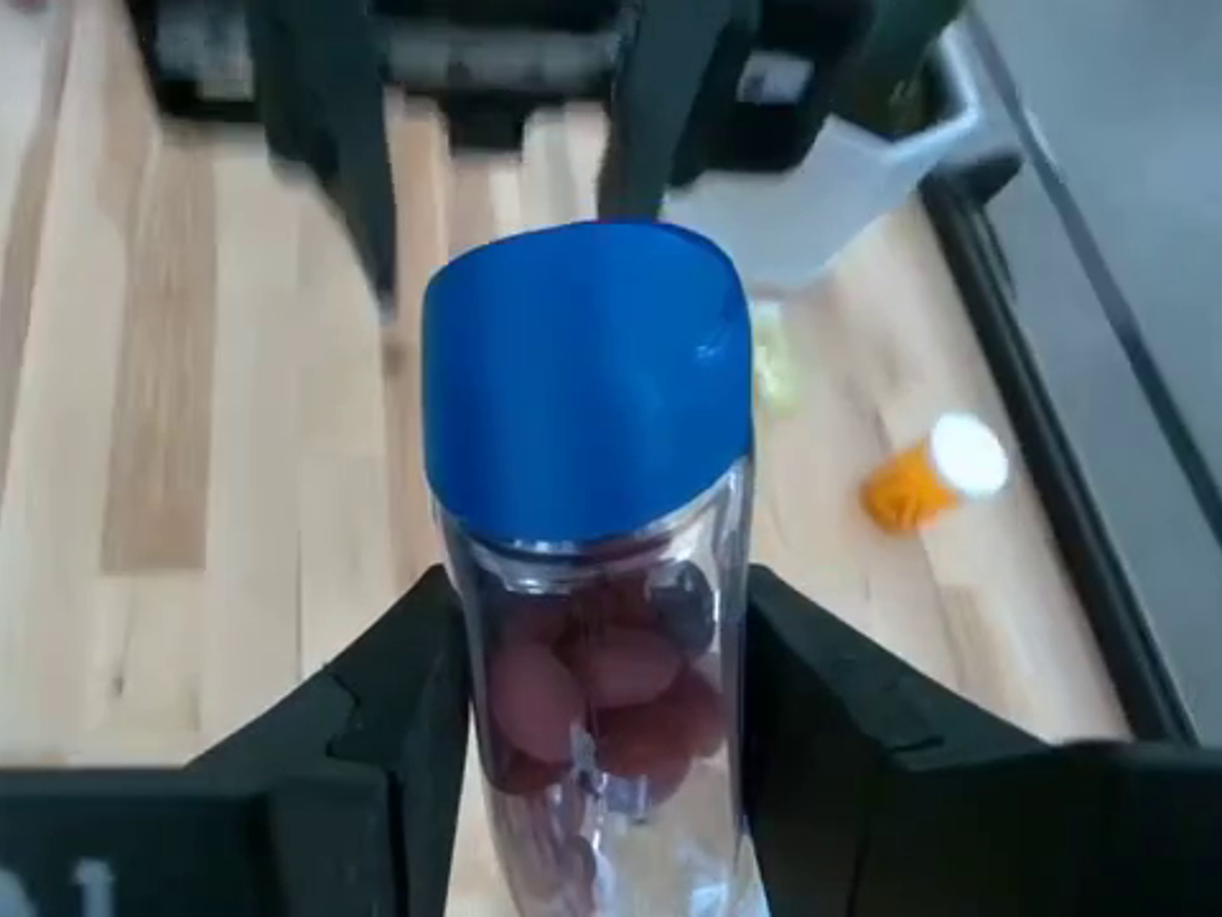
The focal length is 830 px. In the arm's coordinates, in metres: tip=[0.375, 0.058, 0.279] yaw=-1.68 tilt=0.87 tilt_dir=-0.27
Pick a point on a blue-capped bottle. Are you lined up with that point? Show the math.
Blue-capped bottle: pixel (594, 510)
Where the gripper would land, going straight down: (582, 603)
Gap right in the image ≈ -0.008 m
Gap up in the image ≈ -0.002 m
Image right, in the arm's axes = (cos(yaw), sin(yaw)) = (cos(-1.68), sin(-1.68)) = (-0.109, -0.994)
Image up, in the arm's axes = (-sin(yaw), cos(yaw)) = (0.994, -0.109)
Move = gap right × image right + gap up × image up = -0.008 × (-0.109, -0.994) + (-0.002) × (0.994, -0.109) = (-0.001, 0.008) m
Target = tip + move = (0.375, 0.058) + (-0.001, 0.008) = (0.374, 0.066) m
Distance to move = √((-0.001)² + 0.008²) = 0.008 m
Lined up (within 0.02 m)? 0.008 < 0.02, so yes
